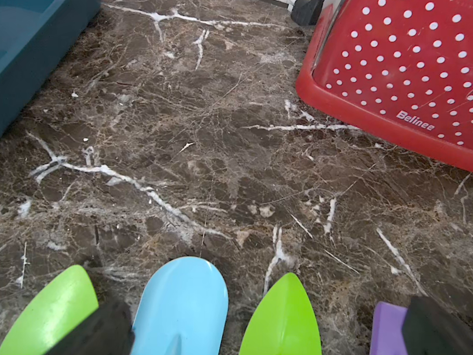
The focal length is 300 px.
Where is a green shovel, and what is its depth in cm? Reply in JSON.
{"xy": [279, 339], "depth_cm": 25.3}
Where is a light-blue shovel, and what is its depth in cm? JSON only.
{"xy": [181, 321], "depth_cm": 24.4}
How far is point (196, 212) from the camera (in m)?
0.298
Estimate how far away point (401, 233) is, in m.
0.330
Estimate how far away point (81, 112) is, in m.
0.322
